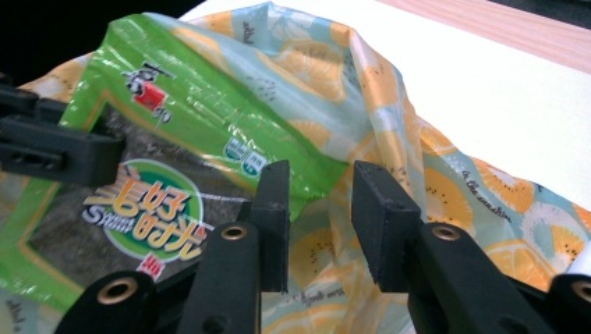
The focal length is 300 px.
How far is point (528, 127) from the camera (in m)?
0.224
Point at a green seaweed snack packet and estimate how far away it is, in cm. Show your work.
Position in the image: (205, 135)
Endpoints: (58, 310), (239, 84)
Span in the image = sqrt((239 - 58)^2 + (310 - 84)^2) = 290 px
Actual span: about 14.1 cm
Depth = focal length * actual span / span in the image = 300 * 14.1 / 290 = 14.6 cm
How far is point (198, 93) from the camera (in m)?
0.134
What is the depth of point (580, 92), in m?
0.235
